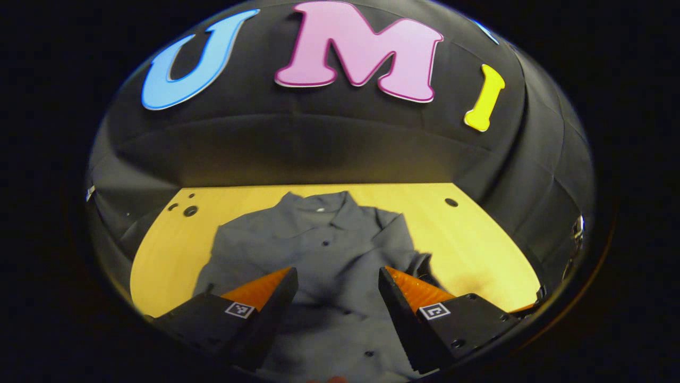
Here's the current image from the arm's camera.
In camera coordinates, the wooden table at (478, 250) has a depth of 12.5 in.
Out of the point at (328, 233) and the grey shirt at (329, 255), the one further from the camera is the point at (328, 233).
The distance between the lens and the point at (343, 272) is 10.9 in.
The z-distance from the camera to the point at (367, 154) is 17.3 in.
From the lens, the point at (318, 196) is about 18.3 in away.
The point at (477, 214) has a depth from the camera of 17.7 in.
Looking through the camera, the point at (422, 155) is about 18.2 in away.
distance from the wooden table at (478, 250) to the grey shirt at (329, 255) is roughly 15.3 in
